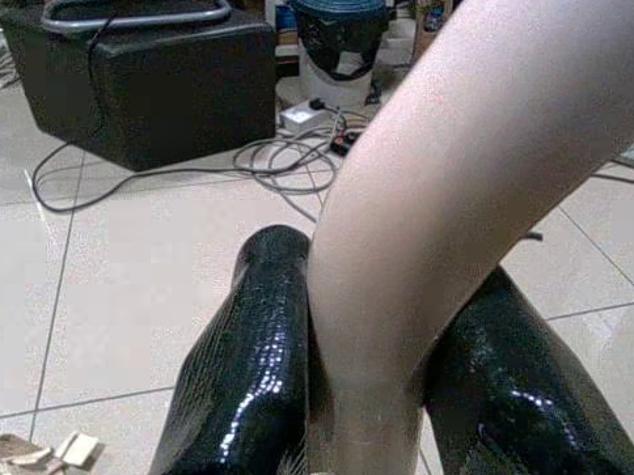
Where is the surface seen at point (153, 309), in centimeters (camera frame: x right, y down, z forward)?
(-27.9, 12.3, 91.8)

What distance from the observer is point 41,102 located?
49.28 inches

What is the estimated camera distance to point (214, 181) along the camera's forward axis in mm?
1197

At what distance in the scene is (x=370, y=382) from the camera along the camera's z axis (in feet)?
0.234

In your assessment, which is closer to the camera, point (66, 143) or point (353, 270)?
point (353, 270)

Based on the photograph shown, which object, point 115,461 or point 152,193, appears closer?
point 115,461

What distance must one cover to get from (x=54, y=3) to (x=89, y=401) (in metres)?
0.861

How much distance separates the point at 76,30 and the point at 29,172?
1.145 ft

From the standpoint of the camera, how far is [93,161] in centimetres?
123.8

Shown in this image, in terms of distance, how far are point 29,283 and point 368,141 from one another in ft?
3.386

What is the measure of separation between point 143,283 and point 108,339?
0.413 feet

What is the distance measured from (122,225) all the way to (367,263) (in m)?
1.087

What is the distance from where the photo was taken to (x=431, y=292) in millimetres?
62

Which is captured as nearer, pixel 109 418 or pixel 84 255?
pixel 109 418

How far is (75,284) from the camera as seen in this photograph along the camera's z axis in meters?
0.954

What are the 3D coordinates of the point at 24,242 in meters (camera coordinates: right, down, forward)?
(-0.566, 0.010, 1.028)

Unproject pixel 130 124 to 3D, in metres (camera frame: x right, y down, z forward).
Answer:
(-0.402, -0.243, 1.136)

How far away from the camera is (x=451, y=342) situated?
64mm

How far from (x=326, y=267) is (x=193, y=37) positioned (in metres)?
1.140

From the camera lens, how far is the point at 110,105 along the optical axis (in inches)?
43.83

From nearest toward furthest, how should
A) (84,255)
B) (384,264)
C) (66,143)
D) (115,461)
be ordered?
(384,264) → (115,461) → (84,255) → (66,143)

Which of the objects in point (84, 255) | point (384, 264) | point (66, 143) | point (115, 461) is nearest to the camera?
point (384, 264)

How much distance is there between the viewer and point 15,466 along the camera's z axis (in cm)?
70.5
